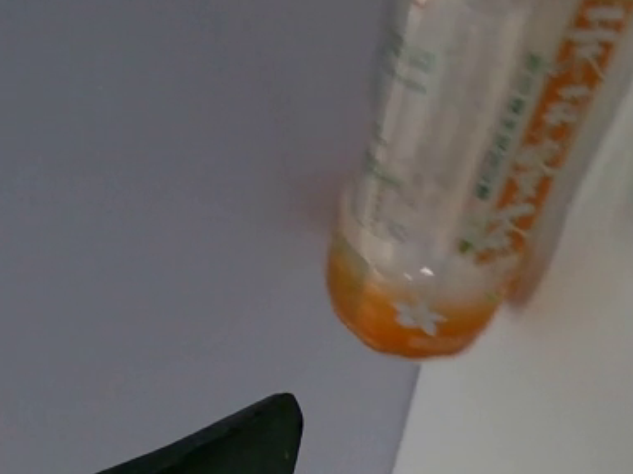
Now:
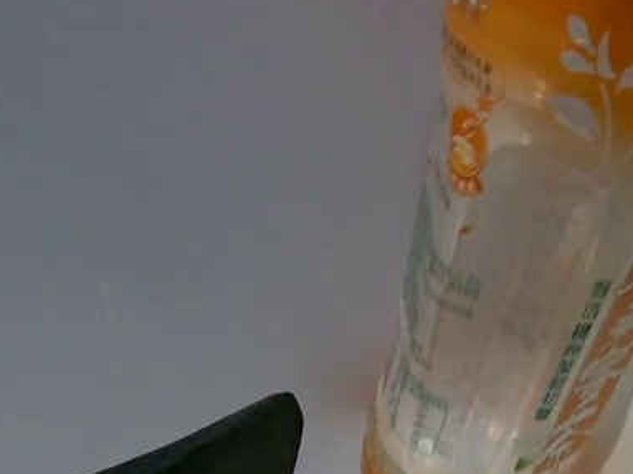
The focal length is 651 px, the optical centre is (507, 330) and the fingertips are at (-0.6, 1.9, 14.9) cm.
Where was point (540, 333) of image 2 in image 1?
[481, 107]
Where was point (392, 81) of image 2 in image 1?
out of view
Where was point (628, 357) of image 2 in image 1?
[562, 156]
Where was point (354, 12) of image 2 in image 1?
out of view
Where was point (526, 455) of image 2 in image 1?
[468, 236]
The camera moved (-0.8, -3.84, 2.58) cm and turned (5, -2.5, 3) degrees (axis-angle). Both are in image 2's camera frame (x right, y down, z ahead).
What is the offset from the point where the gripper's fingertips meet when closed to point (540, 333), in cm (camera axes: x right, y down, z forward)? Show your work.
Match in image 1: (481, 107)
Lens distortion: small
Corrected for the turn = (481, 107) rotated by (-5, 2.5, -3) degrees = (500, 170)
Disparity in y = 170 − 333 = -163 px
Pixels from centre = 170 − 330 = -160 px
Depth = (focal length × move down − pixels from centre × move ahead) / disparity = (651 × (-3.84) − (-160) × 2.58) / (-163) = (-2499.84 − (-412.8)) / (-163) = -2087.04 / (-163) = 12.8 cm
Right of the camera = (x − centre x) × depth / focal length = (540 − 507) × 12.8 / 651 = 0.6 cm
Down from the camera = (y − centre y) × depth / focal length = (333 − 330) × 12.8 / 651 = 0.1 cm
Offset = (right, down, depth) − fingertips = (0.6, 0.1, 12.8) − (-0.6, 1.9, 14.9) = (1.2, -1.8, -2.1) cm
Is that point where the fingertips would close? no
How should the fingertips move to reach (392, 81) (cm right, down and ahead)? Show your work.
Match in image 1: out of view, so can't triangulate
Depth ≈ 14.5 cm
Right of the camera = (x − centre x) × depth / focal length = (392 − 507) × 14.5 / 651 = -2.6 cm
Down from the camera = (y − centre y) × depth / focal length = (81 − 330) × 14.5 / 651 = -5.5 cm
Offset = (right, down, depth) − fingertips = (-2.6, -5.5, 14.5) − (-0.6, 1.9, 14.9) = (-2.0, -7.4, -0.4) cm
Is that point where the fingertips would close? no
